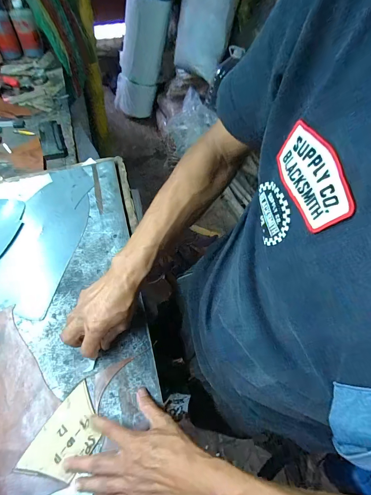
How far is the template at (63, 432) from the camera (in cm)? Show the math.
Edges: (85, 380), (21, 471)
Actual size ~ 15.3 cm
Size in the image = sqrt((85 - 21)**2 + (471 - 380)**2) = 111 px
Focal length ~ 280 px
Distance = focal length * actual size / size in the image = 280 * 15.3 / 111 = 38.6 cm
